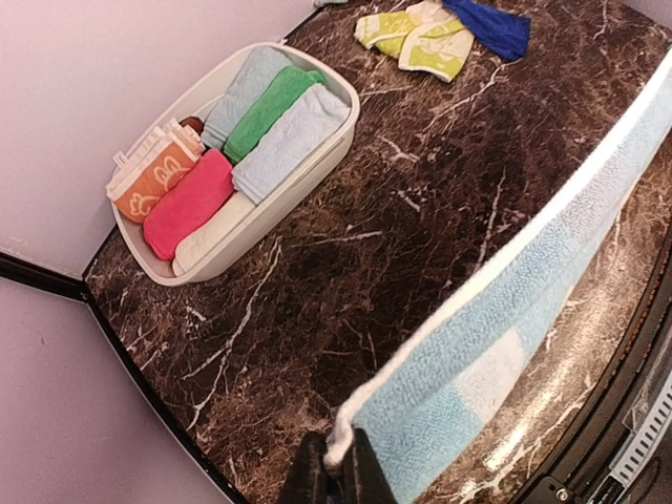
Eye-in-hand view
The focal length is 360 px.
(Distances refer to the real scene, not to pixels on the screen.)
How far is the spot at 611,89 to the spot at 45,179? Answer: 89.7 centimetres
What's the z-distance of the spot at 639,244 from the camera? Answer: 33.6 centimetres
i need the depth for the spot at 496,156 Answer: 42.5 centimetres
depth from camera for the spot at 397,258 Answer: 42.0 centimetres
Give me the direct distance from the spot at 397,258 to the spot at 565,415. Answer: 27.3 centimetres
The spot at 611,89 or the spot at 565,415: which one is nearer the camera? Answer: The spot at 565,415
Looking at this photo, what's the depth of the spot at 208,302? Answer: 47.0 centimetres
What's the spatial distance between the spot at 496,156 and the spot at 639,244? Answer: 22.7 centimetres
